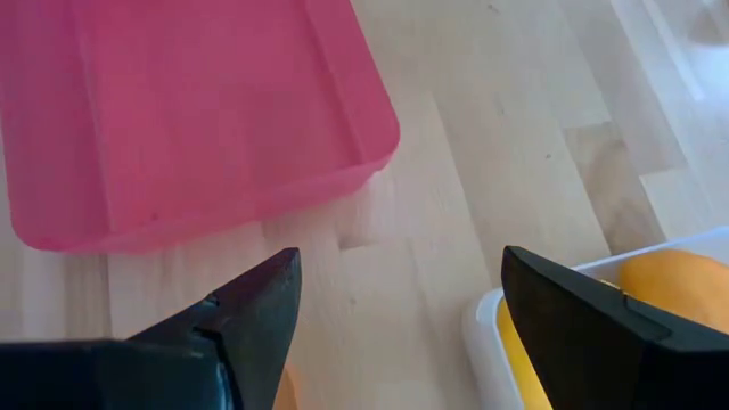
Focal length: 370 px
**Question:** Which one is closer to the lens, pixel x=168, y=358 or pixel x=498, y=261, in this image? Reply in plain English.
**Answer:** It looks like pixel x=168, y=358 is nearer.

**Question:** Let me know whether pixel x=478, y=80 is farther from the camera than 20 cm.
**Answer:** yes

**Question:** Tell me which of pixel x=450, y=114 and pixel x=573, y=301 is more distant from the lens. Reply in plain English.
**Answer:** Pixel x=450, y=114 is deeper.

